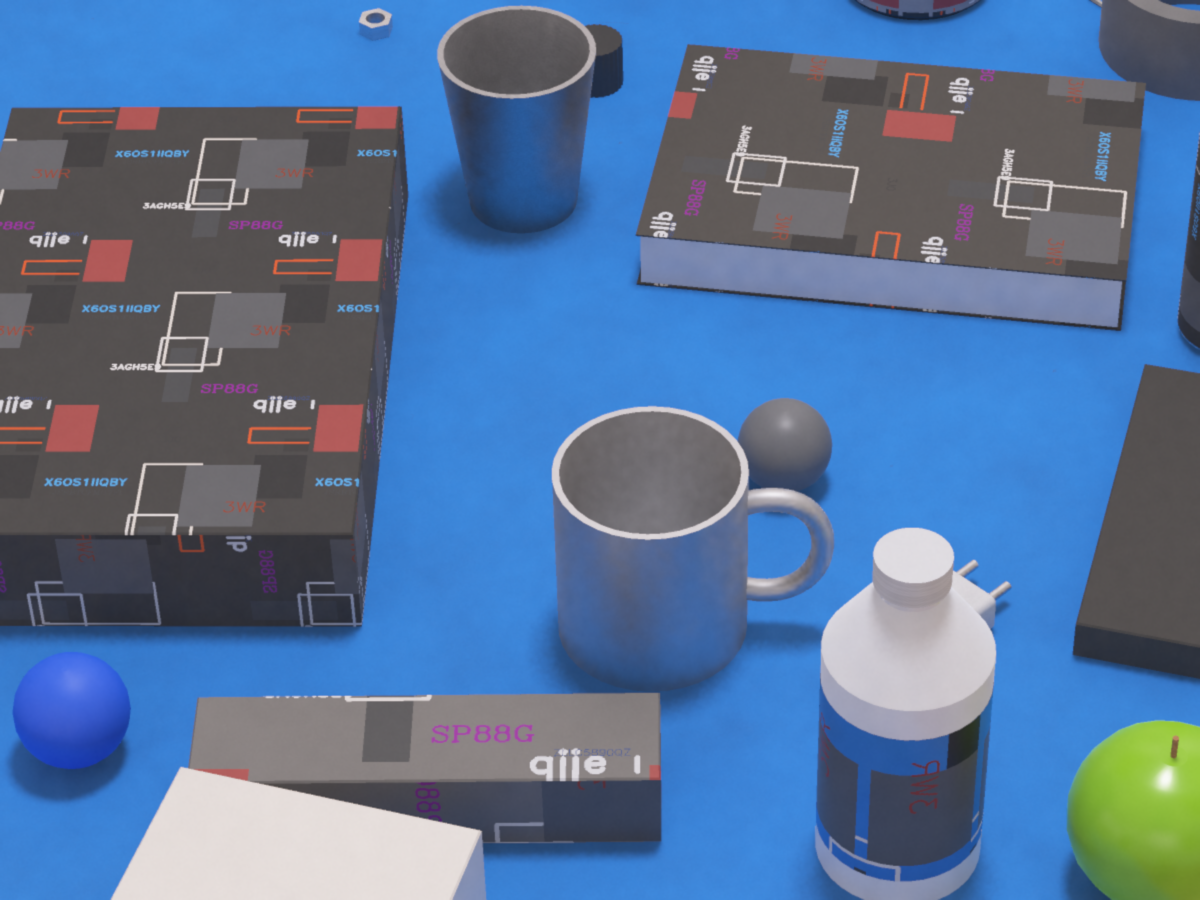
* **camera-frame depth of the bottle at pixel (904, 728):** 128 cm.
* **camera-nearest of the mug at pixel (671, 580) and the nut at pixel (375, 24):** The mug.
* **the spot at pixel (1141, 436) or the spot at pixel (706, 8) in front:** The spot at pixel (1141, 436).
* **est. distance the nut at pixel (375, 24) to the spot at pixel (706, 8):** 18 cm.
